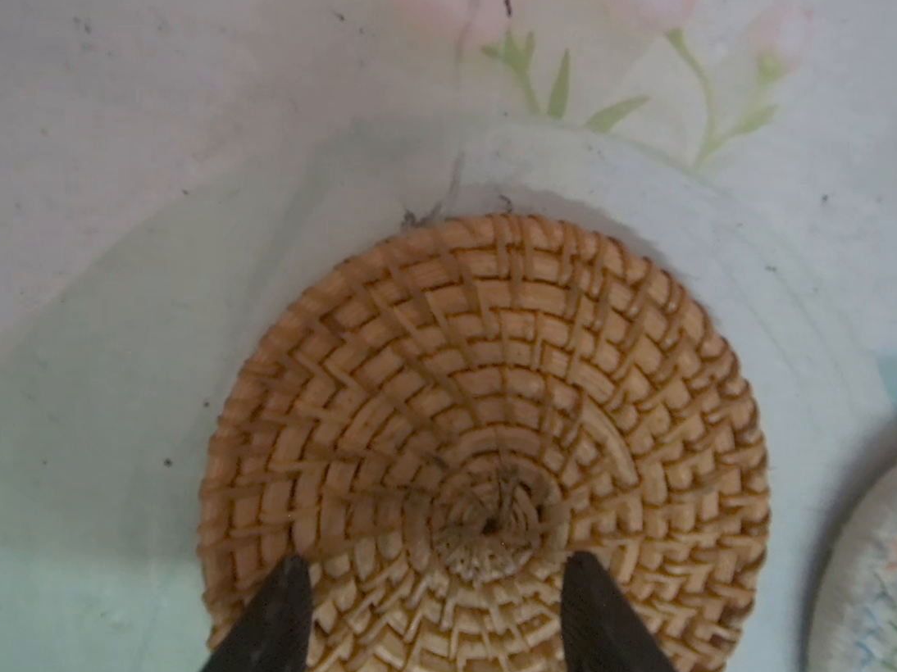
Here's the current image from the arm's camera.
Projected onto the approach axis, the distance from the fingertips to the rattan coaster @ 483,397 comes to 1.8 centimeters.
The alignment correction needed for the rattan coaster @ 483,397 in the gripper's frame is 0.9 centimeters to the right and 2.5 centimeters up.
